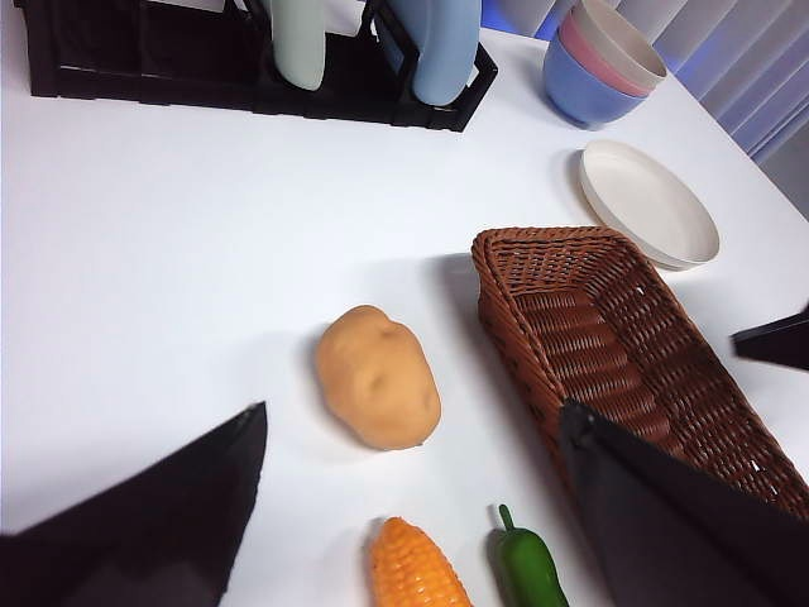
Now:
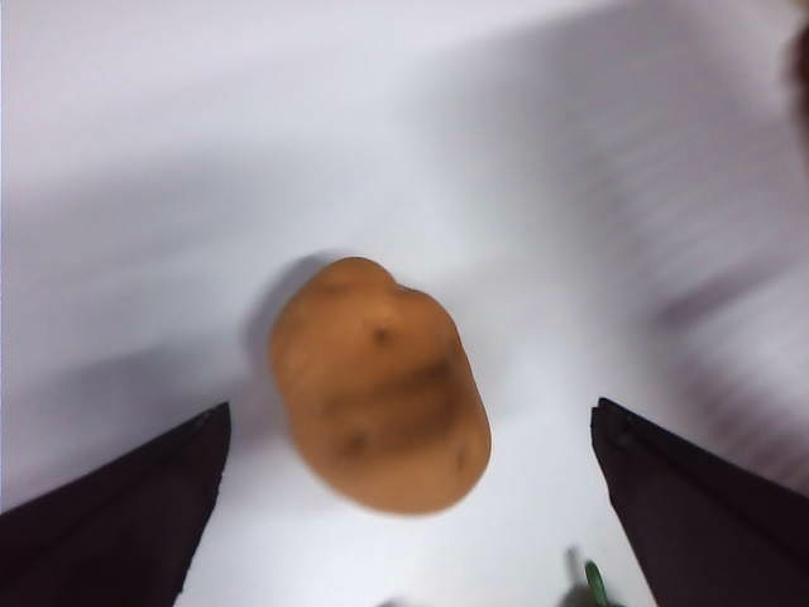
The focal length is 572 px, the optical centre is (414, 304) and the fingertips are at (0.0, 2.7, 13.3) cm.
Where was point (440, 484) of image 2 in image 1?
[415, 412]
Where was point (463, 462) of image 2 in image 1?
[427, 404]
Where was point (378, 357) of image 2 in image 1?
[383, 343]
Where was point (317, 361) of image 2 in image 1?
[353, 342]
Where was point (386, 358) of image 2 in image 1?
[387, 344]
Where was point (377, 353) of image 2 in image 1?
[382, 341]
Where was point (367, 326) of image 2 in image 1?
[377, 329]
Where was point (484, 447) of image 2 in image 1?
[438, 404]
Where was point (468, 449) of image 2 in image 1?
[429, 399]
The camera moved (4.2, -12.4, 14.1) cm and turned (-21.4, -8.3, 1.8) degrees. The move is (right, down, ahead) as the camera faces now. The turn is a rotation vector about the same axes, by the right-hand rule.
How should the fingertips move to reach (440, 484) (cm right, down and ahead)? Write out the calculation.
Match in image 1: (415, 412)
Lens distortion: small
With the camera's turn undone = (415, 412) rotated by (21.4, 8.3, -1.8) degrees = (499, 194)
Shift in y = 194 − 484 = -290 px
Pixels from centre = 194 − 304 = -110 px
Depth = (focal length × move down − pixels from centre × move ahead) / shift = (572 × (-12.4) − (-110) × 14.1) / (-290) = (-7092.8 − (-1551)) / (-290) = -5541.8 / (-290) = 19.1 cm
Right of the camera = (x − centre x) × depth / focal length = (440 − 414) × 19.1 / 572 = 0.9 cm
Down from the camera = (y − centre y) × depth / focal length = (484 − 304) × 19.1 / 572 = 6.0 cm
Offset = (right, down, depth) − fingertips = (0.9, 6.0, 19.1) − (0.0, 2.7, 13.3) = (0.9, 3.3, 5.8) cm
Between the fingers? no
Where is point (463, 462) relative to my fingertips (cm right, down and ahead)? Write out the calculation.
Match in image 1: (427, 404)
Lens distortion: small
With the camera's turn undone = (427, 404) rotated by (21.4, 8.3, -1.8) degrees = (512, 186)
Shift in y = 186 − 462 = -276 px
Pixels from centre = 186 − 304 = -118 px
Depth = (focal length × move down − pixels from centre × move ahead) / shift = (572 × (-12.4) − (-118) × 14.1) / (-276) = (-7092.8 − (-1663.8)) / (-276) = -5429 / (-276) = 19.7 cm
Right of the camera = (x − centre x) × depth / focal length = (463 − 414) × 19.7 / 572 = 1.7 cm
Down from the camera = (y − centre y) × depth / focal length = (462 − 304) × 19.7 / 572 = 5.4 cm
Offset = (right, down, depth) − fingertips = (1.7, 5.4, 19.7) − (0.0, 2.7, 13.3) = (1.7, 2.7, 6.4) cm
Between the fingers? no
